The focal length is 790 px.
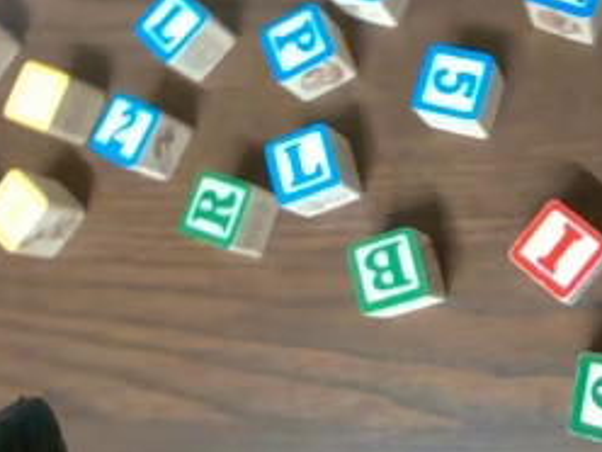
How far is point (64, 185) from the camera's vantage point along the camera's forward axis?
0.437 meters

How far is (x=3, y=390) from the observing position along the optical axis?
0.430m

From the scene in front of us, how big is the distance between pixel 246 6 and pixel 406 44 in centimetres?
9.2

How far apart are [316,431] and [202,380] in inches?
2.42

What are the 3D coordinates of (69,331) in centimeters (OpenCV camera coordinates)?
(-11.2, 5.1, 42.0)

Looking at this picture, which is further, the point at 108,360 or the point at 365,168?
the point at 108,360

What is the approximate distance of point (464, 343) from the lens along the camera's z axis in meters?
0.338

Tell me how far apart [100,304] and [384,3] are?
0.204 m

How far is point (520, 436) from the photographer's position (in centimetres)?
32.4

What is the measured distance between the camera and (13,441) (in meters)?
0.095

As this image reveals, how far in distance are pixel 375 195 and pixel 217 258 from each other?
0.275 feet

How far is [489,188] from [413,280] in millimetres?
58

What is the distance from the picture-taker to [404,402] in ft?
1.133

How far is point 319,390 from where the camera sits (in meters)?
0.362

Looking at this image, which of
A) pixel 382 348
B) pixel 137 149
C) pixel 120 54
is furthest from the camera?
pixel 120 54

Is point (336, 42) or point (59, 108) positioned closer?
point (336, 42)

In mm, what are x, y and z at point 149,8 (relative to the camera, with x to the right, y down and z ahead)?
(-80, -117, 434)

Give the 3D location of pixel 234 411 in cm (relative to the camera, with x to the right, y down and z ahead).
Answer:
(-2.8, 8.4, 37.8)

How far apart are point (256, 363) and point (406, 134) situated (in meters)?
0.126

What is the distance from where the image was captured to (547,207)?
0.303m

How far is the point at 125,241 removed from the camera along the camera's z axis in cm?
41.6

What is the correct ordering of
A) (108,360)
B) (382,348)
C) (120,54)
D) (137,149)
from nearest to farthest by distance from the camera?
1. (382,348)
2. (137,149)
3. (108,360)
4. (120,54)

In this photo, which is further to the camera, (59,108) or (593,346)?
(59,108)
